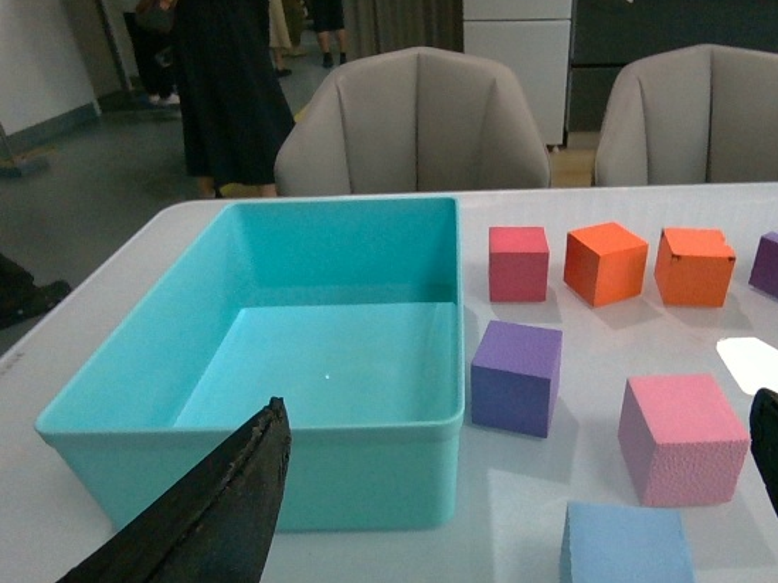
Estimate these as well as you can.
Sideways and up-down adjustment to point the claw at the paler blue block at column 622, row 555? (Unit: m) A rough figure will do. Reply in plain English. Shift it 0.08 m to the right and 0.19 m down.
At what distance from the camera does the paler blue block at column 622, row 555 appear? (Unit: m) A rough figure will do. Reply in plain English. About 0.28 m from the camera.
